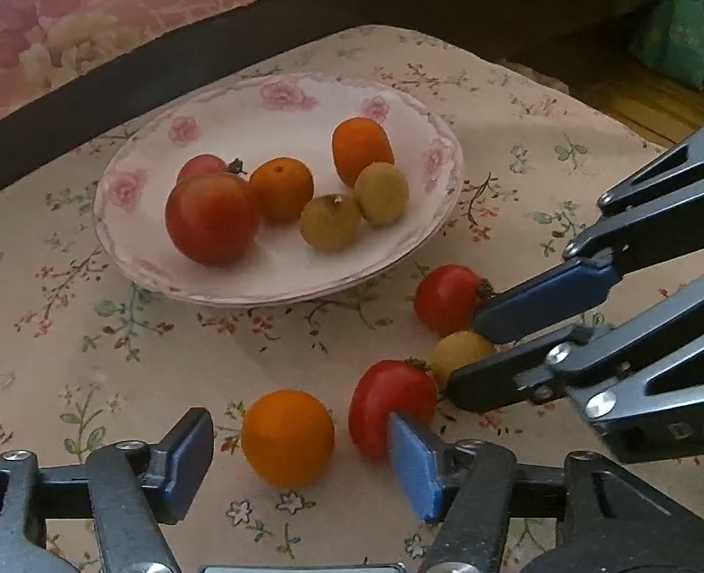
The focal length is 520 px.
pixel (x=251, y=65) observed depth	38cm
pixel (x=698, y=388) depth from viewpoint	9cm
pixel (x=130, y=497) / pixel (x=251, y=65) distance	37cm
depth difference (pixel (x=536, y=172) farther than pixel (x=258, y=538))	13cm
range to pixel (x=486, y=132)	31cm
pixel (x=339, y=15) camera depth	41cm
